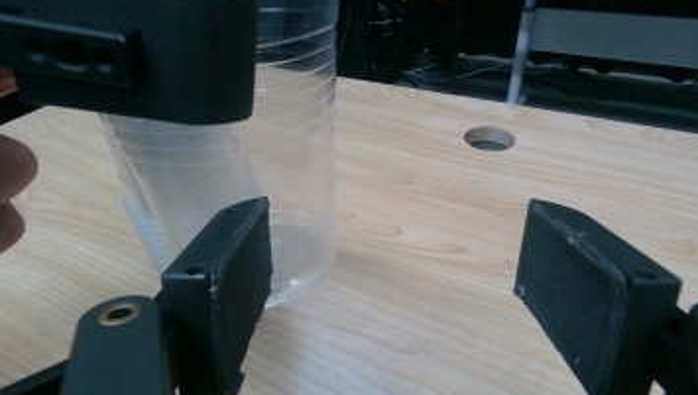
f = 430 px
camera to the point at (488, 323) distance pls about 258 millimeters
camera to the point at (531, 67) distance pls about 2015 millimeters
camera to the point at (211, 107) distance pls about 77 millimeters
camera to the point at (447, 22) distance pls about 2024 millimeters
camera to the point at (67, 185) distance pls about 414 millimeters
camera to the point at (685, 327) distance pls about 64 millimeters
